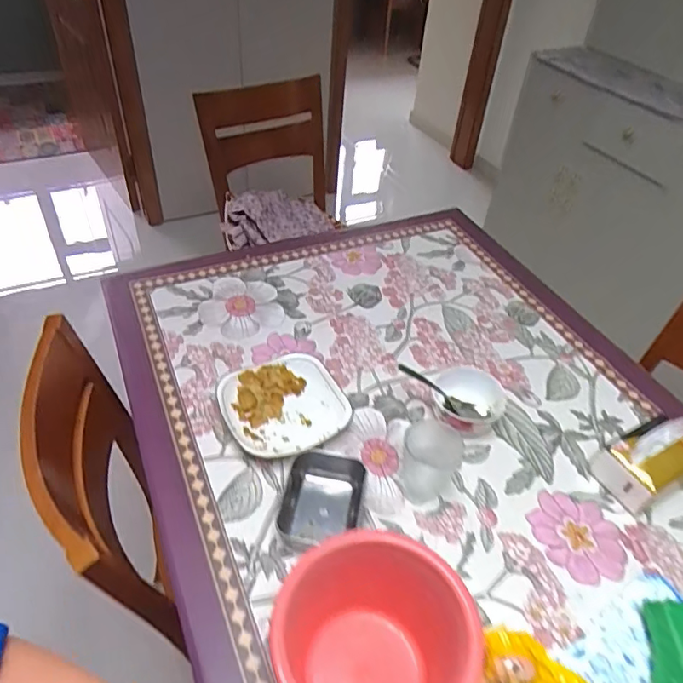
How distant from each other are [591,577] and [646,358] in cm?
64.0

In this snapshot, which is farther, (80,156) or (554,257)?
(80,156)

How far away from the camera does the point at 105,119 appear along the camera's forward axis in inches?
84.16

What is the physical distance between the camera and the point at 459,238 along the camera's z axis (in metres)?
1.236

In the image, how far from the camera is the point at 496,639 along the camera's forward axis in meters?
0.592

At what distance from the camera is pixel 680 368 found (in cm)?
113.1

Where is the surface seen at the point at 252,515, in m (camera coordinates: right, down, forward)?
(-0.117, 0.229, 0.721)

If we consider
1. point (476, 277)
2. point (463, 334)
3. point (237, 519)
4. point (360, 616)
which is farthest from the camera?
point (476, 277)

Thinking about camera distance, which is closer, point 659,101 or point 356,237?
point 356,237

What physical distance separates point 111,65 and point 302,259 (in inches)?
43.34

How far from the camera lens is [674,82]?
1.596 meters

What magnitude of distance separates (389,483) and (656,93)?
154.7cm

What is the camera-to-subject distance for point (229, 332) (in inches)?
38.12

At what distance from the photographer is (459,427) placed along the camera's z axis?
0.808m

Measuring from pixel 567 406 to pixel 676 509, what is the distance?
0.207 meters

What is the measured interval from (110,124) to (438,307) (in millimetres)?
1706

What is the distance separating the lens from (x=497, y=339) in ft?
3.289

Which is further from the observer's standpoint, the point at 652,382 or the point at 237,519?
the point at 652,382

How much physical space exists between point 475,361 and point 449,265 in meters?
0.289

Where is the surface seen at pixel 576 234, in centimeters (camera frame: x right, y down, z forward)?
(79.3, -36.1, 185.8)

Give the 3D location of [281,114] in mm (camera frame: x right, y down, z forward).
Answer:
(-169, -638, 1545)

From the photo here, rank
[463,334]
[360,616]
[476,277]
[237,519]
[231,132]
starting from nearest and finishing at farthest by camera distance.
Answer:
[360,616], [237,519], [463,334], [476,277], [231,132]

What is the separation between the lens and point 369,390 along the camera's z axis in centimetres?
89.1
